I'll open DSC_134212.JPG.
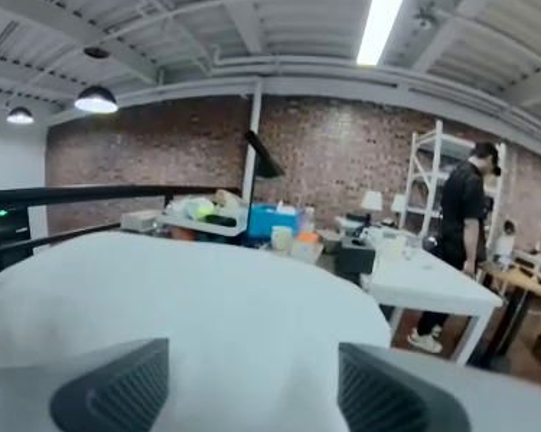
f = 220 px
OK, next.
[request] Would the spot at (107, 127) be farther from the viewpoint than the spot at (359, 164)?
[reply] Yes
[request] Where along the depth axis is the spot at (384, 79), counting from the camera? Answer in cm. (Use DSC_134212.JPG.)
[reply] 235
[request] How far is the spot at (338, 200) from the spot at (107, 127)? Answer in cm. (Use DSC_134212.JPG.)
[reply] 441
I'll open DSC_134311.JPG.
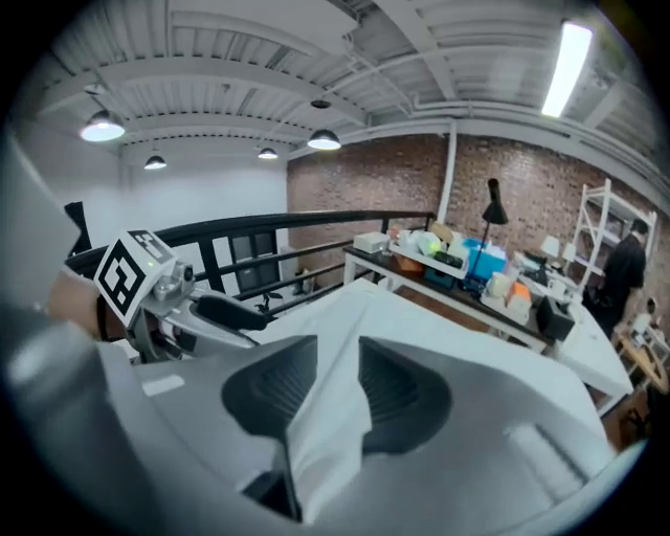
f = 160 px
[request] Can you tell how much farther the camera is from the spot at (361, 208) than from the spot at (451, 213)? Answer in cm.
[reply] 136
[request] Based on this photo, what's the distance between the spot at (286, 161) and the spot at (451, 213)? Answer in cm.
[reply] 587
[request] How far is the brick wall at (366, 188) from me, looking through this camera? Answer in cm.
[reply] 331
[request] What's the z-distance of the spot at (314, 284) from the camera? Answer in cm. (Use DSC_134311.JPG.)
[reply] 555
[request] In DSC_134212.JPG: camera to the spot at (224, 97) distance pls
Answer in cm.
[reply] 306
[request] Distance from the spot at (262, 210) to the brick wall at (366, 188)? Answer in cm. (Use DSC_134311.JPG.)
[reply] 419
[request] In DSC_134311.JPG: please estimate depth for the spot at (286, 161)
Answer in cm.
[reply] 540
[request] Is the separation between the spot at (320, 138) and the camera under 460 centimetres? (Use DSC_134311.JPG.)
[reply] Yes
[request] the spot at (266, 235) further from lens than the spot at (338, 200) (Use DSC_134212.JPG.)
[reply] No
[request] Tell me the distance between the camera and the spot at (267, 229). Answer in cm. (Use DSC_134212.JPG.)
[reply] 115
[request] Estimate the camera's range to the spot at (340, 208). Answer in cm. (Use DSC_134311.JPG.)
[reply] 405
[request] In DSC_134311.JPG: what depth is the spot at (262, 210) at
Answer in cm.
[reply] 557
